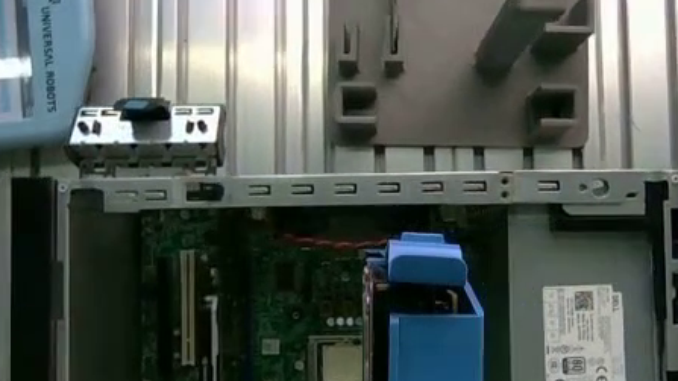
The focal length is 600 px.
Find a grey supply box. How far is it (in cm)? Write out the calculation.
Position in the image: (460, 0)
Edge pixels: (329, 8), (593, 8)
Apparent size = 593 - 329 = 264 px
True size ≈ 20.2 cm
Depth = focal length * true size / apparent size = 600 * 20.2 / 264 = 45.9 cm
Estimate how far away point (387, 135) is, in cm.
47.4
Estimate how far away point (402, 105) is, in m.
0.47
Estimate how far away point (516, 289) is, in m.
0.32
